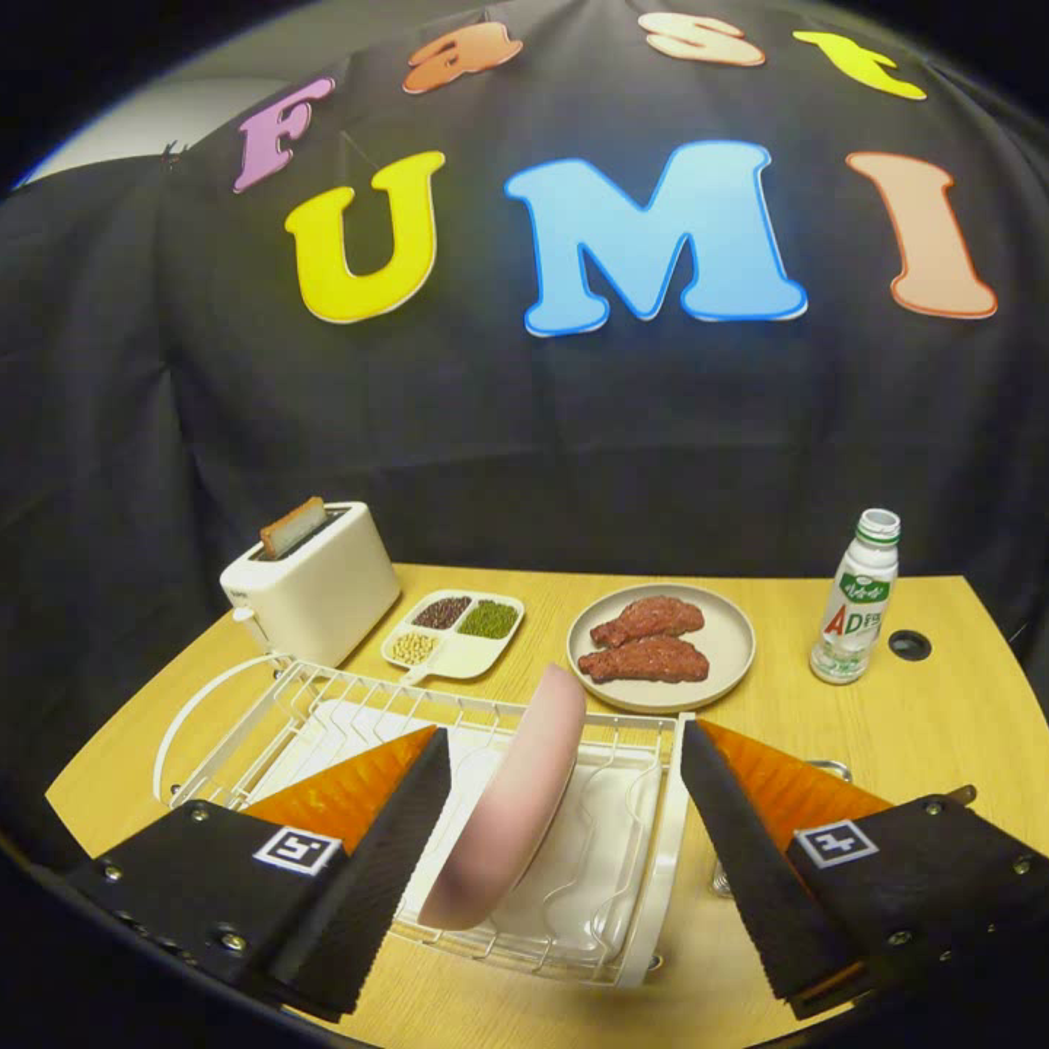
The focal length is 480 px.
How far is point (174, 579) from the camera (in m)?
0.790
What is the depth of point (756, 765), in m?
0.111
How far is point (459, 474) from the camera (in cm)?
70.8
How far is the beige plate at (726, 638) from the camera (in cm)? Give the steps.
Physical size ≈ 20.3 cm
Edges: (568, 649), (753, 649)
Size in the image = 753 - 568 = 185 px
Depth = focal length · physical size / size in the image = 480 · 20.3 / 185 = 52.7 cm
